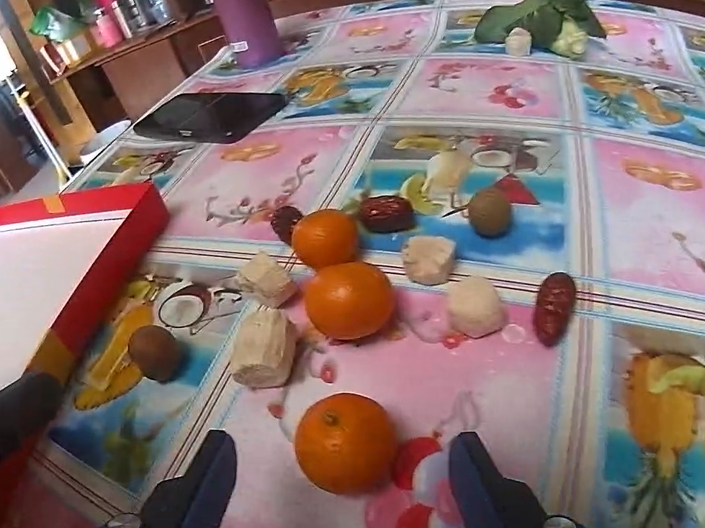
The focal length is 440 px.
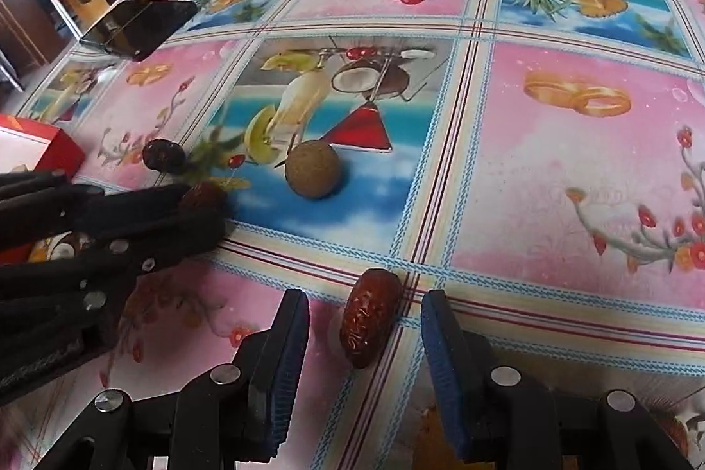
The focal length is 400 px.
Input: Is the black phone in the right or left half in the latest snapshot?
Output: Left.
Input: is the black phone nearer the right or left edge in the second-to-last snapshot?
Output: Left.
